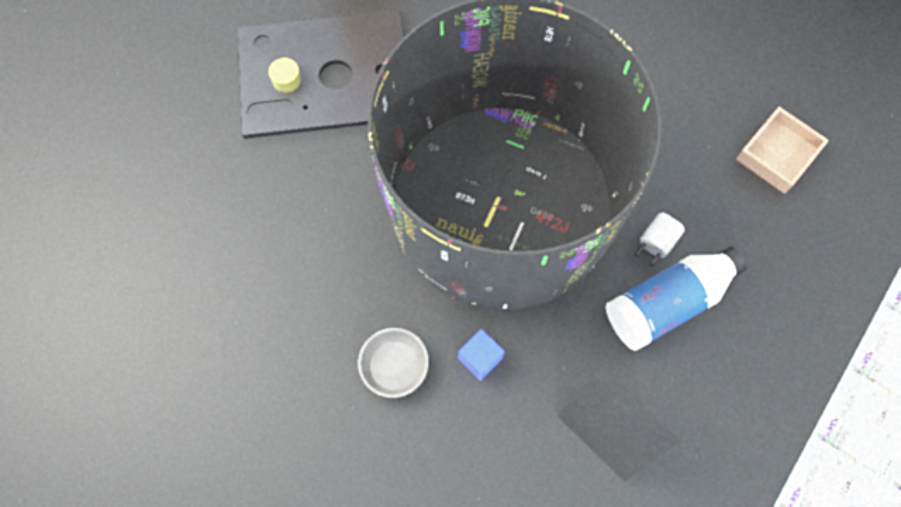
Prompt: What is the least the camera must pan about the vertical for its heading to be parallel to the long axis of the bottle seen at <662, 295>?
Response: 61 degrees

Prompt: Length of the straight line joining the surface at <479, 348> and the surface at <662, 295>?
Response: 19cm

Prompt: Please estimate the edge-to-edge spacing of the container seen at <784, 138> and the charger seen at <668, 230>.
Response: 12cm

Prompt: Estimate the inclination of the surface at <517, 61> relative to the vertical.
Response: 2 degrees

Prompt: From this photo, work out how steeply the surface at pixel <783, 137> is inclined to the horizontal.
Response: 1 degree

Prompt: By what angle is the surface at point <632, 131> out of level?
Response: 89 degrees

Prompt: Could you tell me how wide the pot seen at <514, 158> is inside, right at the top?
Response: 25cm

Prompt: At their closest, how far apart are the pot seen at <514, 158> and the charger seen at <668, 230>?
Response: 3cm

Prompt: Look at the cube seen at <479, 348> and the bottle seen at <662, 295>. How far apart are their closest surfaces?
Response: 12cm

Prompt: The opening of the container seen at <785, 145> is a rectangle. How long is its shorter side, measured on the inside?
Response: 6cm

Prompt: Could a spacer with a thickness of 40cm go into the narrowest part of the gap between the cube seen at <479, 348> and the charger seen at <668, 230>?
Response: no

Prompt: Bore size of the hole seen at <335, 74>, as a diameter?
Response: 4cm

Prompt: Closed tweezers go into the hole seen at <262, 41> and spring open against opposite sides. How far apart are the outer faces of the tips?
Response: 2cm

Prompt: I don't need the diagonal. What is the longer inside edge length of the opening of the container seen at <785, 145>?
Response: 7cm

